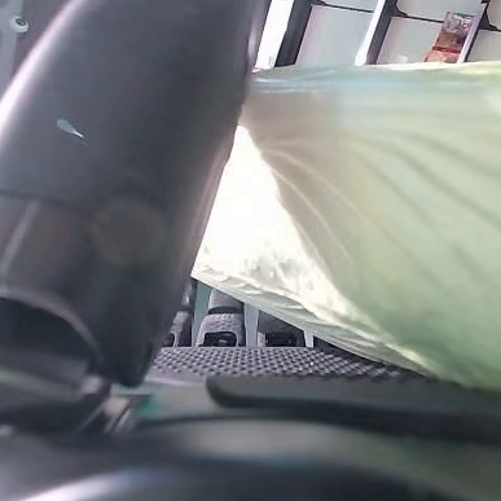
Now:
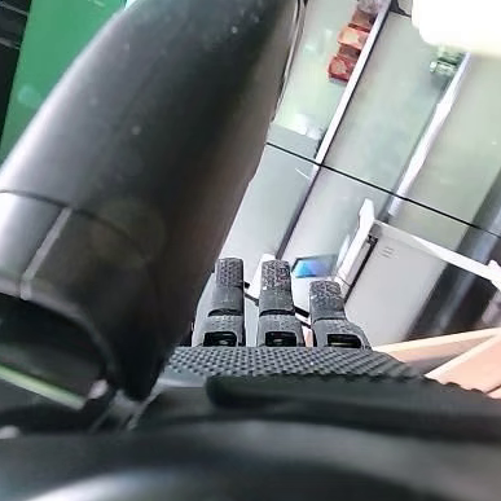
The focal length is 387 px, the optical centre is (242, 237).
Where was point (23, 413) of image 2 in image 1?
on the gripper
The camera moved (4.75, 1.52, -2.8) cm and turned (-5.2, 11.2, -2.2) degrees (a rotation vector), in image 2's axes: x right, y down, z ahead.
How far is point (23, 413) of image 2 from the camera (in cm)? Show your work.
Same point in image 1: it moves with the camera, so can't triangulate
Depth by eye ≈ 4.5 cm
